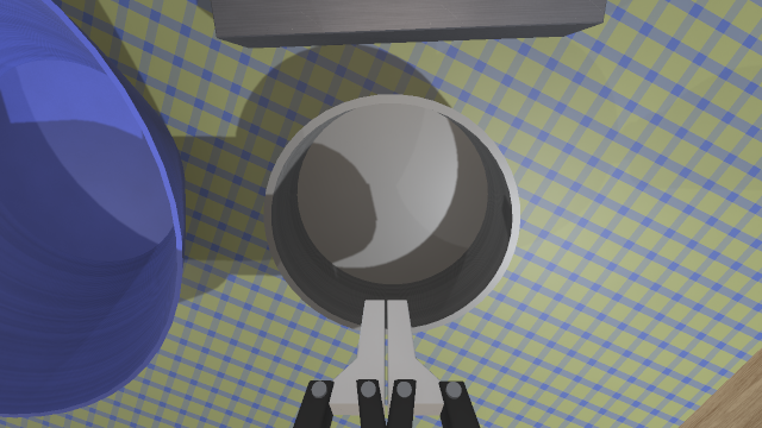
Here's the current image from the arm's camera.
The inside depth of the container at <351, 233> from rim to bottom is 4.4 cm.
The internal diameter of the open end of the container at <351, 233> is 11.1 cm.
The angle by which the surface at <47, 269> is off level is 60°.
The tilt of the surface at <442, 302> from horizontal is 90°.
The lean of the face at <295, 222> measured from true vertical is 1°.
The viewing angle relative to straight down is 19°.
